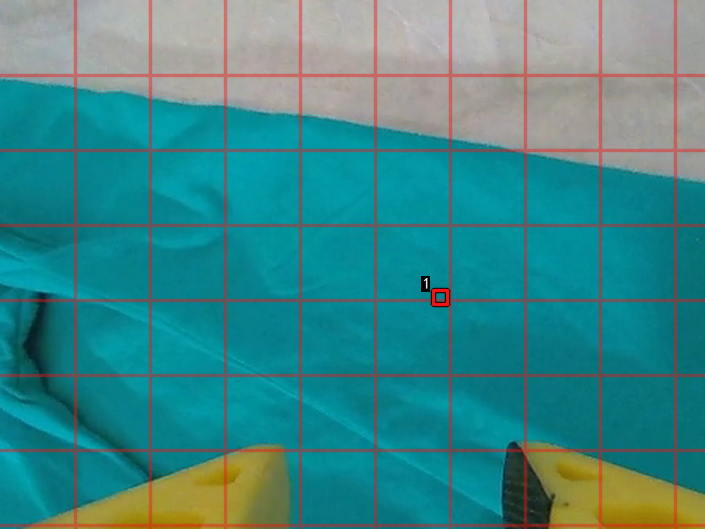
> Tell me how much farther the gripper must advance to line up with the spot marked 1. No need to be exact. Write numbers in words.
ninety-four millimetres
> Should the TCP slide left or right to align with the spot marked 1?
right
